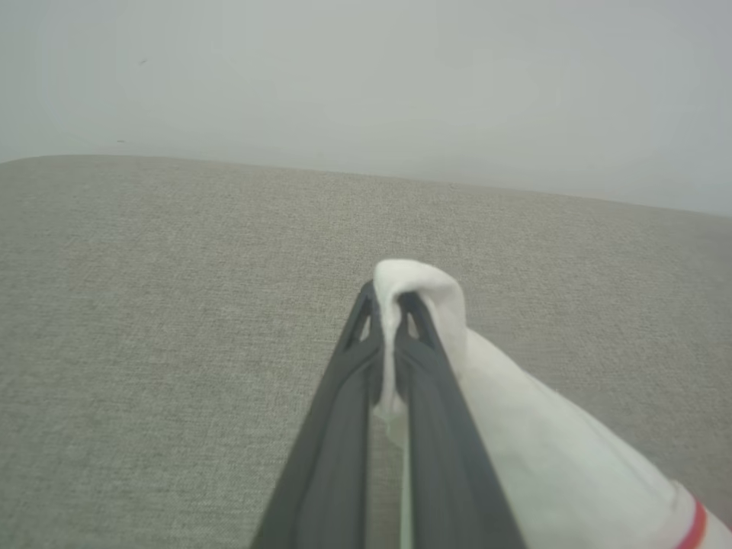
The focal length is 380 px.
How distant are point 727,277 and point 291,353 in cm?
34.8

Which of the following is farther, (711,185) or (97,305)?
(711,185)

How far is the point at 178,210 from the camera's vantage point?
0.309 m

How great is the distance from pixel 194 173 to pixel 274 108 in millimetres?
188

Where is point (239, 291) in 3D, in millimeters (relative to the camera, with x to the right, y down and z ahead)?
(-77, 10, 240)

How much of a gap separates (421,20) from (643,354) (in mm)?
423

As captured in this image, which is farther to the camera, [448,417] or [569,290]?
[569,290]

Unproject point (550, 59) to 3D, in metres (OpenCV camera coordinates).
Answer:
(0.232, -0.273, 0.436)

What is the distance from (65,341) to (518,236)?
1.001 ft

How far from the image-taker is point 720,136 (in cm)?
47.9

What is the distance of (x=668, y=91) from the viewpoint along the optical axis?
446 millimetres

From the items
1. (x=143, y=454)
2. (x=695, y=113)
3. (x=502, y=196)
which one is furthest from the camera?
(x=695, y=113)

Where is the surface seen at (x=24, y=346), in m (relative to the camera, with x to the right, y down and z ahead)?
(-0.175, 0.037, 0.206)

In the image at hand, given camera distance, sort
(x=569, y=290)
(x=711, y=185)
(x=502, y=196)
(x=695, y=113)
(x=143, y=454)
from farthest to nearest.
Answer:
(x=711, y=185) → (x=695, y=113) → (x=502, y=196) → (x=569, y=290) → (x=143, y=454)

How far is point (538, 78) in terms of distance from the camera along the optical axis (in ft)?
1.482

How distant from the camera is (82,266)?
252 mm

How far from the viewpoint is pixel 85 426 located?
176mm

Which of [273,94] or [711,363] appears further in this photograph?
[273,94]

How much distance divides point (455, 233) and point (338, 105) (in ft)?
0.971

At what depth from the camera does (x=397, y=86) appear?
474mm

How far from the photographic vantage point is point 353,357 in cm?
7.7

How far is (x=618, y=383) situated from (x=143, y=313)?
10.66 inches

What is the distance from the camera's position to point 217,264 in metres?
0.258
